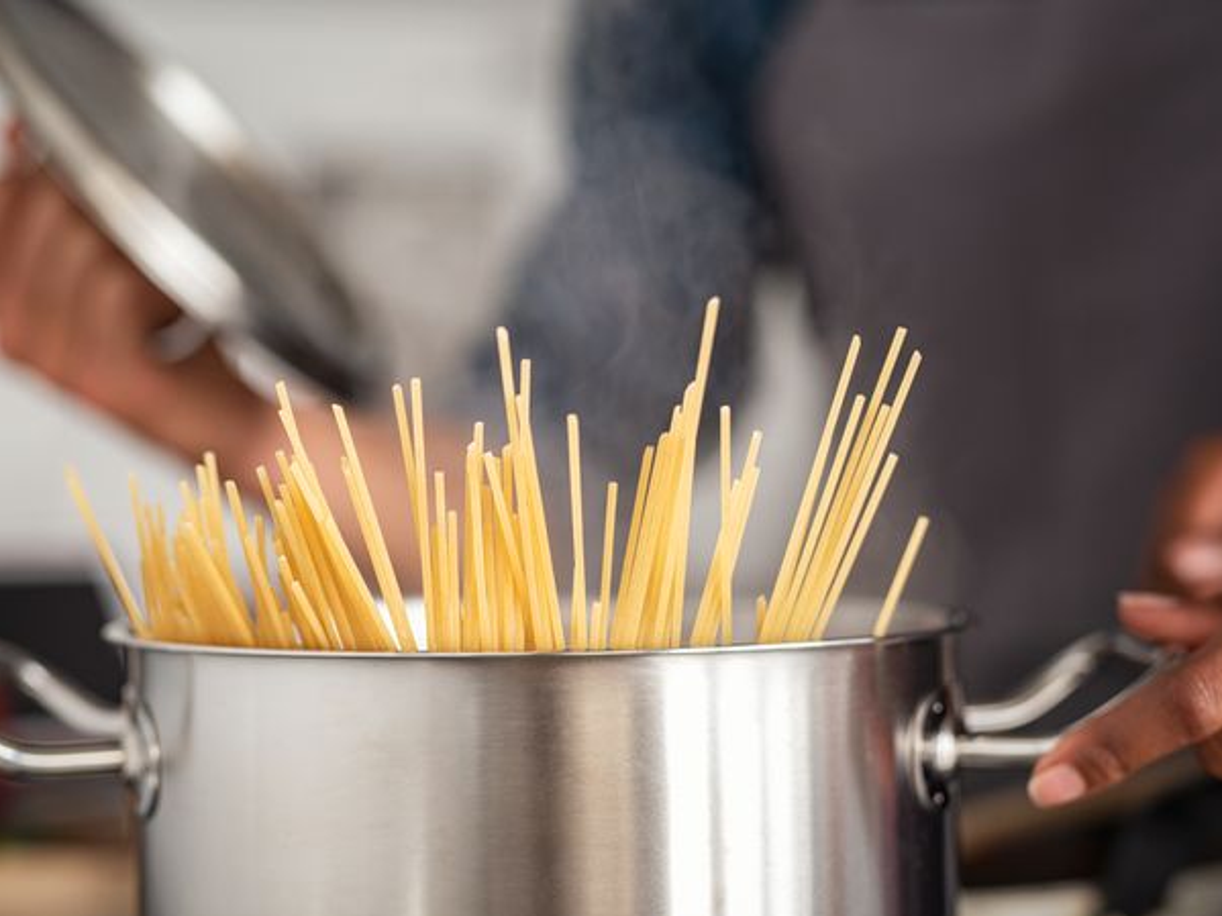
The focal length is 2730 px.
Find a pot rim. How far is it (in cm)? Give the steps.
Pixel: (241, 651)
Edge pixels: (107, 639), (970, 621)
Span in the image = sqrt((970 - 107)^2 + (639 - 621)^2) = 863 px
Physical span ≈ 22.0 cm
Depth = focal length * physical span / span in the image = 2730 * 22.0 / 863 = 69.6 cm
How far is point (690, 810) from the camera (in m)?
0.634
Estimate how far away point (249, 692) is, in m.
0.645
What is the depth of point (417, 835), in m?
0.633
